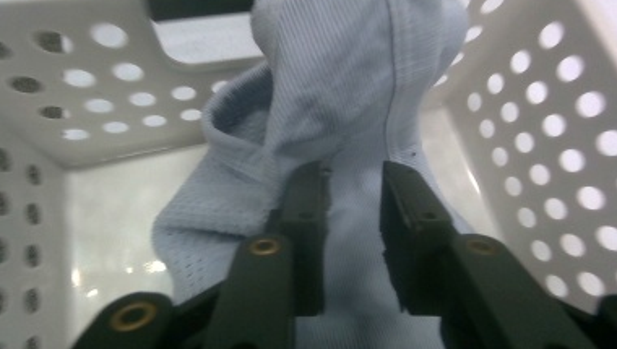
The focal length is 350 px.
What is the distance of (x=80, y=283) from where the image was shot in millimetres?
142

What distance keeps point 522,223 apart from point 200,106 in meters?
0.149

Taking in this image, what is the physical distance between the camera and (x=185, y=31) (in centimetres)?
18.9

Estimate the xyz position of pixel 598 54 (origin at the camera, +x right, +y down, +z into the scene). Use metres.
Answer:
(0.097, -0.040, 0.114)

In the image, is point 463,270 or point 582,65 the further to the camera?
point 582,65

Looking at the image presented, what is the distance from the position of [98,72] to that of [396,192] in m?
0.101

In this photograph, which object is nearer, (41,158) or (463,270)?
(463,270)

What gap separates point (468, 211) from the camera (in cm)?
17.3

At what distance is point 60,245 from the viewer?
141 millimetres

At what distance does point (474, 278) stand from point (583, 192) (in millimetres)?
99

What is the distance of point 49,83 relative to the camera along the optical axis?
113 millimetres

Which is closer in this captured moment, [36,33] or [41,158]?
[36,33]

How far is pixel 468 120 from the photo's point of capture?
0.581ft

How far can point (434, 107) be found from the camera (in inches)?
7.48

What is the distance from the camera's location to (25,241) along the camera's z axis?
0.398ft

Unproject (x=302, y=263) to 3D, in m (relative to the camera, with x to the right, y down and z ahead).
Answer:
(-0.001, 0.019, 0.076)

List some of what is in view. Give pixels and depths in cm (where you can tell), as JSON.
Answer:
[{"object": "basket", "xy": [559, 138], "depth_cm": 13.2}, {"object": "cloth", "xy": [323, 122]}]

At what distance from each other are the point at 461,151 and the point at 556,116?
0.179ft
